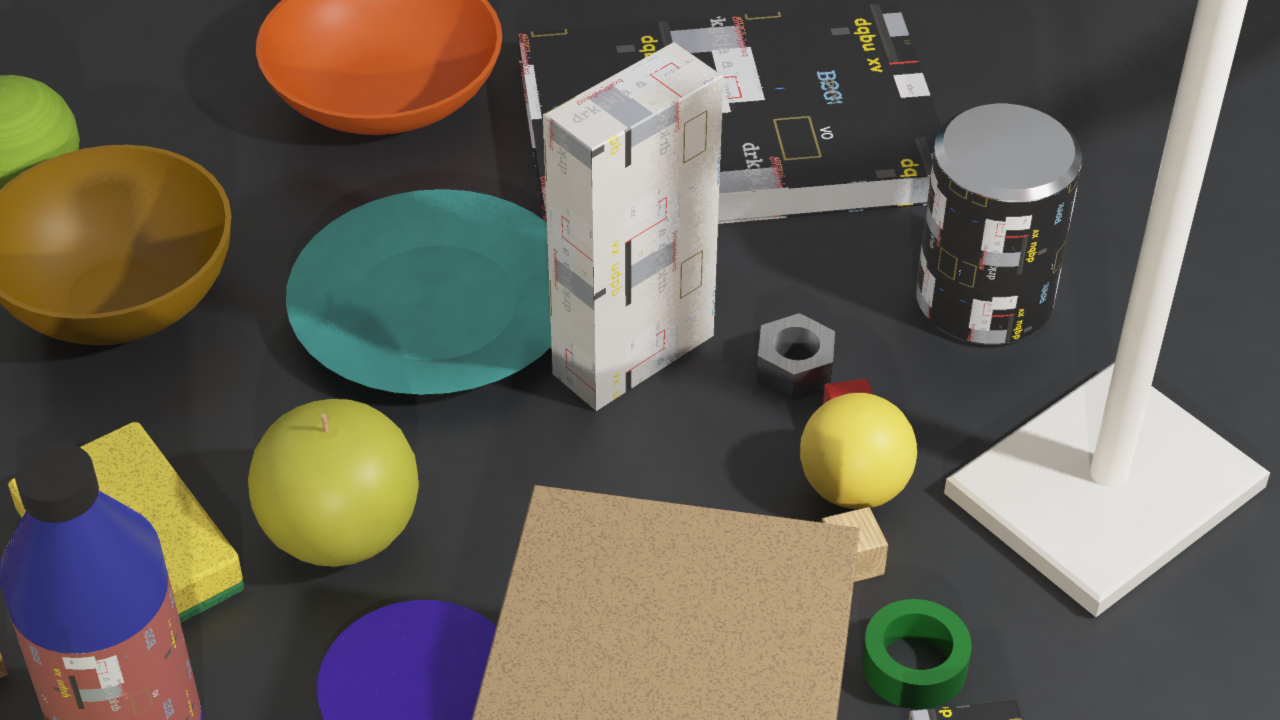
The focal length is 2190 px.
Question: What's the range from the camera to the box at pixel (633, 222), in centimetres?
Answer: Roughly 105.3 cm.

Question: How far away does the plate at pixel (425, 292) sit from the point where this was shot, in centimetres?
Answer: Roughly 118.0 cm.

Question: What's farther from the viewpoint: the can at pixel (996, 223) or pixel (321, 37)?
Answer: Pixel (321, 37).

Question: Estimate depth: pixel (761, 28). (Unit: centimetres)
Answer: Roughly 131.0 cm.

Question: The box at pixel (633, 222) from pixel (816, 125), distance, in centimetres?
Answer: Roughly 23.1 cm.

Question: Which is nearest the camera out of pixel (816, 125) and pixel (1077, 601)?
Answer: Pixel (1077, 601).

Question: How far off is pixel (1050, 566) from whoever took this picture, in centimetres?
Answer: Roughly 104.3 cm.

